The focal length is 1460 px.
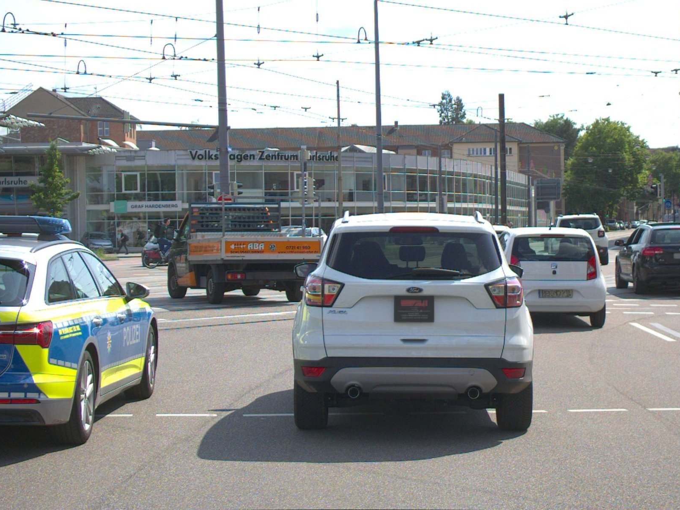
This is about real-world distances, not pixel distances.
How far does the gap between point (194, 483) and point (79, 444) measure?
1126 millimetres

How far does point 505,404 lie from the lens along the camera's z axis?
10.9 meters

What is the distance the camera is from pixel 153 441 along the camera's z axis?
1064cm

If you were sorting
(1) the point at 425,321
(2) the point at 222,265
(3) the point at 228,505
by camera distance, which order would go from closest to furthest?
1. (3) the point at 228,505
2. (1) the point at 425,321
3. (2) the point at 222,265

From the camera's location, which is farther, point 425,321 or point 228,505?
point 425,321

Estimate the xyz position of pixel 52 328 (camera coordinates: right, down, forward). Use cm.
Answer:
(-188, 48, 950)

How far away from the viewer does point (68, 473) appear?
30.2 ft

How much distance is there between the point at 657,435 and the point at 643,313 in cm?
1378

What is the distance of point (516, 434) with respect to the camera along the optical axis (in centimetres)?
1076

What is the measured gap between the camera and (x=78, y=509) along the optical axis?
8.00 m

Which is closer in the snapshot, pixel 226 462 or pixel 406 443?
pixel 226 462

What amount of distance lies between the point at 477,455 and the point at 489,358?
673mm

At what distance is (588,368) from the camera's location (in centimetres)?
1630

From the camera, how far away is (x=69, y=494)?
333 inches

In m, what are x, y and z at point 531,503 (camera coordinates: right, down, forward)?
(1.08, 1.39, 8.21)

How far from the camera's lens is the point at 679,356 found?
17727 millimetres

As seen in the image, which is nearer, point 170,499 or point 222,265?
point 170,499

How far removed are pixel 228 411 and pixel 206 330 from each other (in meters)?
8.58

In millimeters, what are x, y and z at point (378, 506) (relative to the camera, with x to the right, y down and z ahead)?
(212, 1393, 8113)

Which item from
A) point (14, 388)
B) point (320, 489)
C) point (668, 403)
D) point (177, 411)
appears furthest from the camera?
point (668, 403)

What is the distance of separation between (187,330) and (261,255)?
6107 millimetres

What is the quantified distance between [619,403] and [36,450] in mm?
5687

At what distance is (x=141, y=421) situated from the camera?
11.7 meters
